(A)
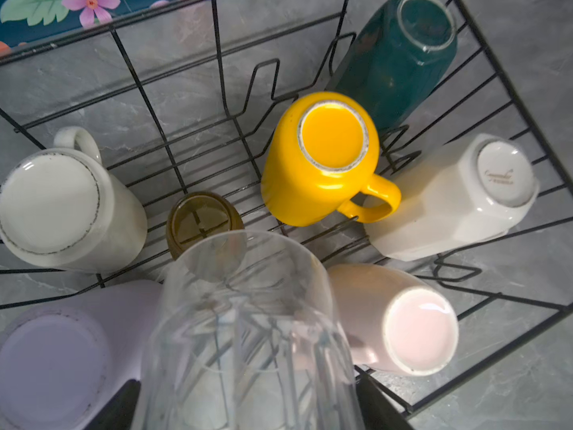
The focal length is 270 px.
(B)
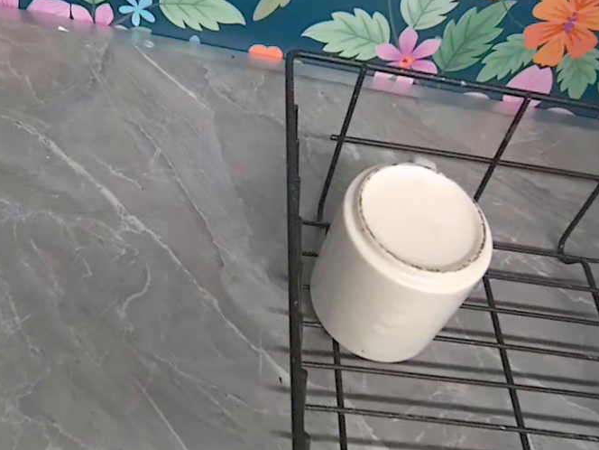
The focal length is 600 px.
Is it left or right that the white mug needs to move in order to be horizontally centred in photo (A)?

Left.

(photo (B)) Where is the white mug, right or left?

Right.

